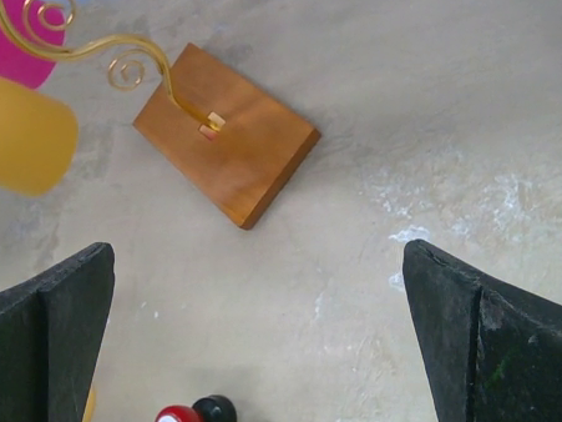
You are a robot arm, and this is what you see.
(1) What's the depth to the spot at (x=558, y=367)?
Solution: Approx. 3in.
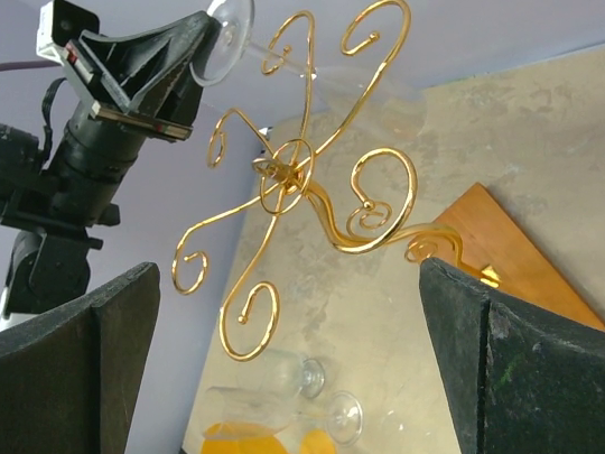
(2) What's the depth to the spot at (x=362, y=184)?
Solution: Approx. 28in.
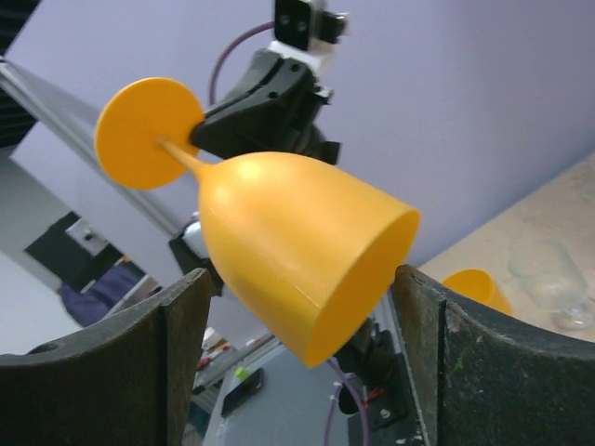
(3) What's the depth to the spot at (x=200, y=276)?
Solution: Approx. 5in.
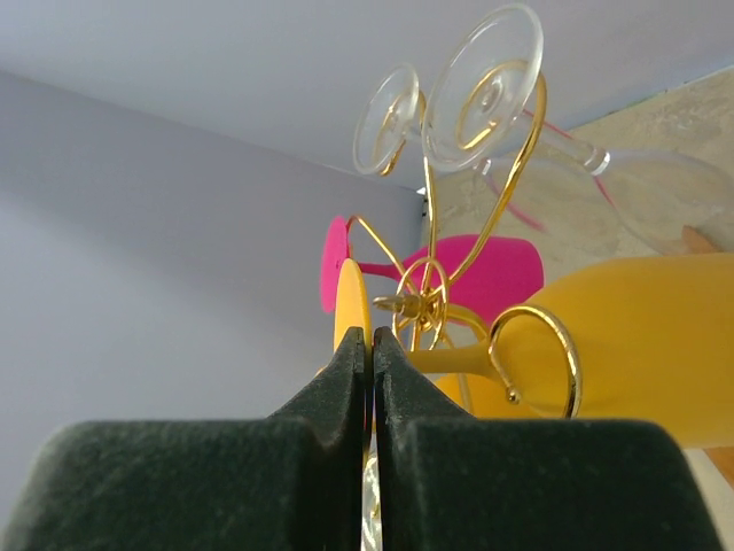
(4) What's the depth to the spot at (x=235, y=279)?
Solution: Approx. 32in.
